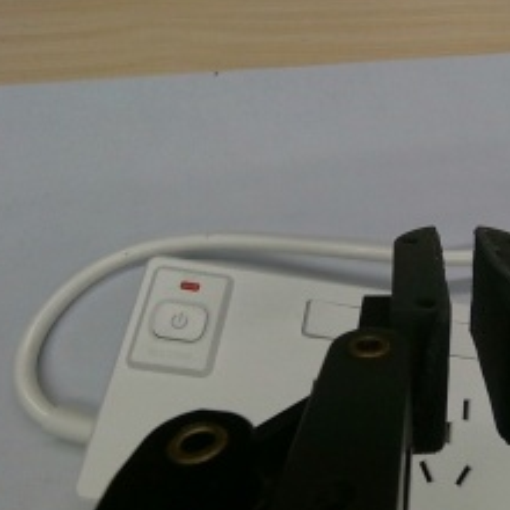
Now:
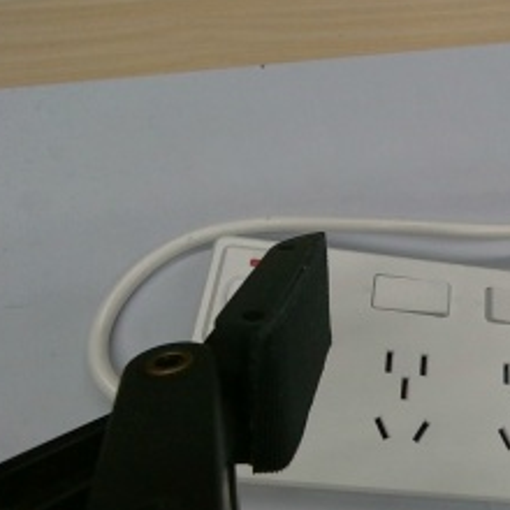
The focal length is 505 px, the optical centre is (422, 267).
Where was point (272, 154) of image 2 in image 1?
[219, 167]
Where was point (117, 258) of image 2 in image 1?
[51, 272]
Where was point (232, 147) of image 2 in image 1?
[178, 158]
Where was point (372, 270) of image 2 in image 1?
[306, 295]
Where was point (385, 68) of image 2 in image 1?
[343, 79]
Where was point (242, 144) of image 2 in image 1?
[188, 156]
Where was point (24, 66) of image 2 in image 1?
out of view
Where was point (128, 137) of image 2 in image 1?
[71, 145]
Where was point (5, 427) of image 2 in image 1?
out of view
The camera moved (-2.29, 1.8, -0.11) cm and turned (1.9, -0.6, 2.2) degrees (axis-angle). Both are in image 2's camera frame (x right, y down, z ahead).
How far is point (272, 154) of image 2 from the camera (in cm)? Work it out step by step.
Match in image 1: (219, 167)
Lens distortion: small
Corrected for the turn = (219, 167) rotated by (-1.9, 0.6, -2.2) degrees = (223, 192)
Parallax in x = 223 - 272 = -49 px
Pixels from centre = 223 - 422 = -199 px
Depth = (focal length × move right - pixels from centre × move ahead) / parallax = (505 × (-2.29) - (-199) × (-0.11)) / (-49) = (-1156.45 - 21.89) / (-49) = -1178.34 / (-49) = 24.0 cm
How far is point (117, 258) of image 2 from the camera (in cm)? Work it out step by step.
Match in image 1: (51, 272)
Lens distortion: small
Corrected for the turn = (51, 272) rotated by (-1.9, 0.6, -2.2) degrees = (59, 303)
Parallax in x = 59 - 117 = -58 px
Pixels from centre = 59 - 422 = -363 px
Depth = (focal length × move right - pixels from centre × move ahead) / parallax = (505 × (-2.29) - (-363) × (-0.11)) / (-58) = (-1156.45 - 39.93) / (-58) = -1196.38 / (-58) = 20.6 cm
